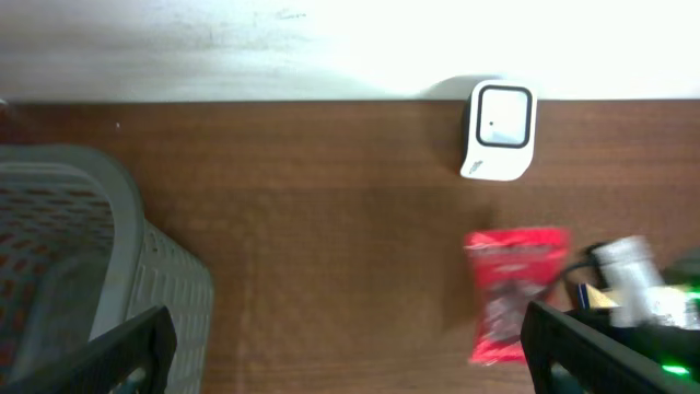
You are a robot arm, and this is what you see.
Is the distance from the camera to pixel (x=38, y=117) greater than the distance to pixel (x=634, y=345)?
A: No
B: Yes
B: Yes
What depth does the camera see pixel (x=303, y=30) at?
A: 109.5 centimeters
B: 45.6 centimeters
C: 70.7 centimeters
B: 45.6 centimeters
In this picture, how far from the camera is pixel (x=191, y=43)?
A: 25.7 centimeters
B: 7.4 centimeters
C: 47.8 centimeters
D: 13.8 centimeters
C: 47.8 centimeters
